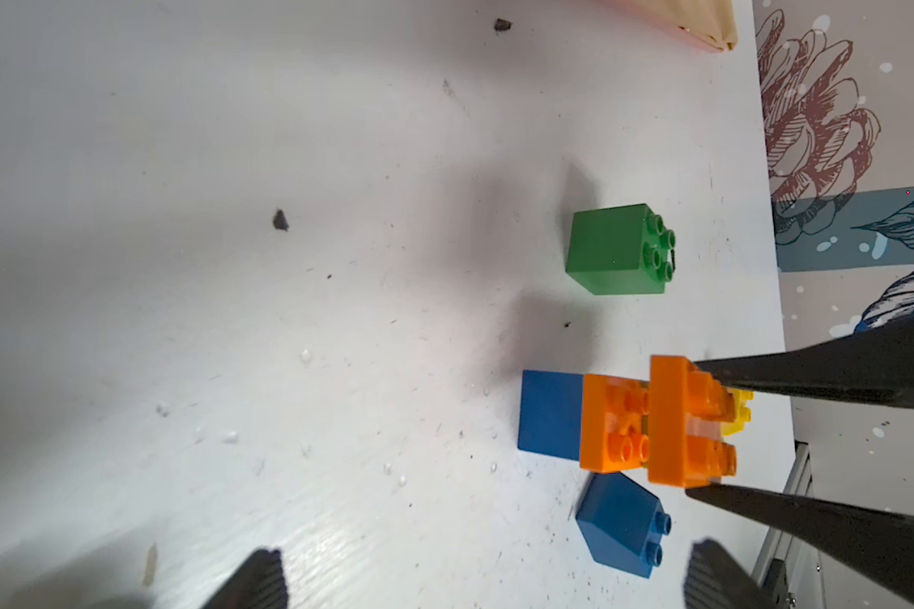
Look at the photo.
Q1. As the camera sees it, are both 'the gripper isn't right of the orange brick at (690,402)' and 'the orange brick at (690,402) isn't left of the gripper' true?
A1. Yes.

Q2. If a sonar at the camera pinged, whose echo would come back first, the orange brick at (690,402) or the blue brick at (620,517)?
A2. The orange brick.

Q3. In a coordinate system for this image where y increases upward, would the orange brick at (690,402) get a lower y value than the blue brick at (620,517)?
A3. No.

